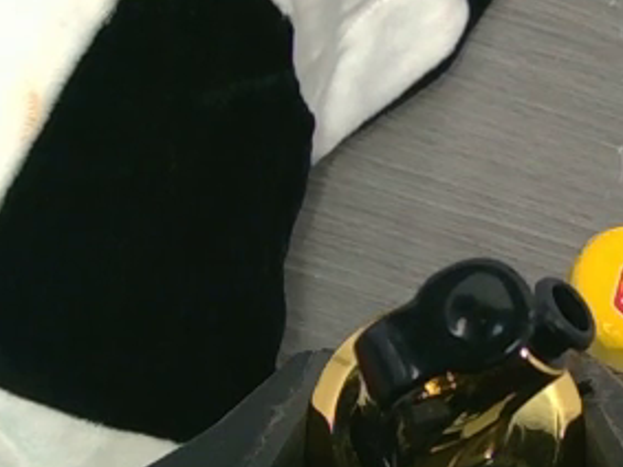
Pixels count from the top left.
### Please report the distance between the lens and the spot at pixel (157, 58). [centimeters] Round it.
Around 29 centimeters.

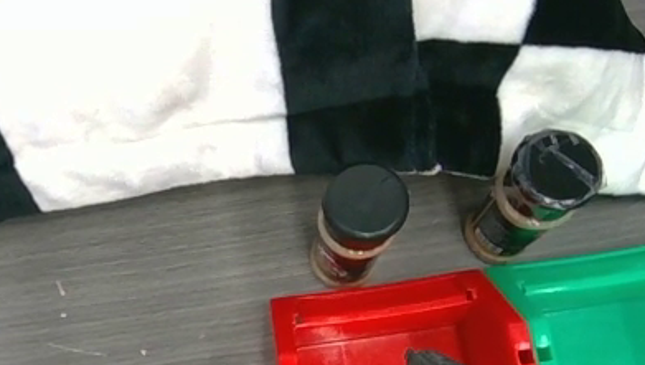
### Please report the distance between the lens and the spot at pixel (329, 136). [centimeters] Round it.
Around 38 centimeters.

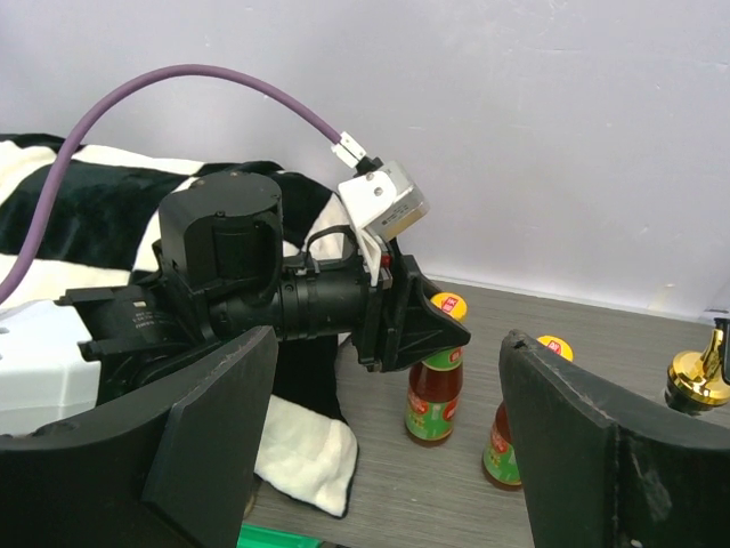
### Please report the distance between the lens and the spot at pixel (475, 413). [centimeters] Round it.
Around 55 centimeters.

